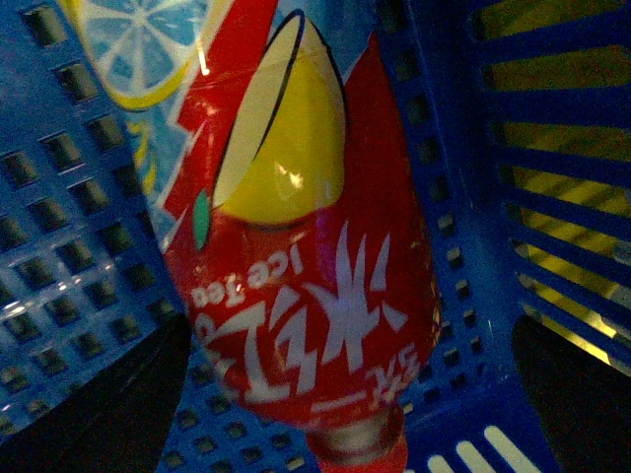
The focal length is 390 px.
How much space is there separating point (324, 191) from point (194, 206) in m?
0.023

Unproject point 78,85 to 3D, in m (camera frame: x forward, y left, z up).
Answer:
(0.104, 0.064, 0.042)

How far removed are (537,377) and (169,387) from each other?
0.083 meters

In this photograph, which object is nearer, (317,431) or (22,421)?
(317,431)

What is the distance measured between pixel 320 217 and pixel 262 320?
0.070ft

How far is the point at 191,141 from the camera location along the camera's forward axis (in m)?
0.066

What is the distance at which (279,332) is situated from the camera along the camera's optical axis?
7.1 cm

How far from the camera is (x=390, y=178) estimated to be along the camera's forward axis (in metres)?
0.074

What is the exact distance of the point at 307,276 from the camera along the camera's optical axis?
6.9cm

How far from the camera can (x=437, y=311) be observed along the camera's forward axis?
8.5cm

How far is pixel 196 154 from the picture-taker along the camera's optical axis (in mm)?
66

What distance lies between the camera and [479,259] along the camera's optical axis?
0.151 meters

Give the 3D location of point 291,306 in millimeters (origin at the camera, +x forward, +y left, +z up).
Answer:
(70, 4, -12)

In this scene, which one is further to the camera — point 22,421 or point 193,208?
point 22,421

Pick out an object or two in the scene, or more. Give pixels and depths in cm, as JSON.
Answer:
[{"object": "ice tea bottle", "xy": [307, 296], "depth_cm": 6.9}, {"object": "blue basket", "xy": [69, 255], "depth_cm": 12.0}]

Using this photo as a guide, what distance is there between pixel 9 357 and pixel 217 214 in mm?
109

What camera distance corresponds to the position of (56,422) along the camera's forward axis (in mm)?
64

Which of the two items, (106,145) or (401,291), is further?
(106,145)
